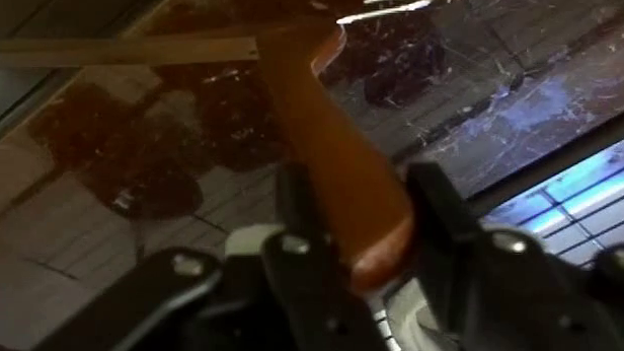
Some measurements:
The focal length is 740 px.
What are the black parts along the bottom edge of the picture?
They are the fingers of a gripper.
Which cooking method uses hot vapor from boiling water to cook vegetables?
Steaming
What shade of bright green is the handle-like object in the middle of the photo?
It's orange-brown, not green.
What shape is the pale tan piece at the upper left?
It is a long, straight, narrow strip.
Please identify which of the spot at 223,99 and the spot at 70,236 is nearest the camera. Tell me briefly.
The spot at 223,99, it seems.
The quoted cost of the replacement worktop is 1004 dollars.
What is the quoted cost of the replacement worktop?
1004 dollars
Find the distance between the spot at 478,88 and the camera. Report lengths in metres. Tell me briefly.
0.608 metres.
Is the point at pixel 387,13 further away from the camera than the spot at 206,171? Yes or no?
no
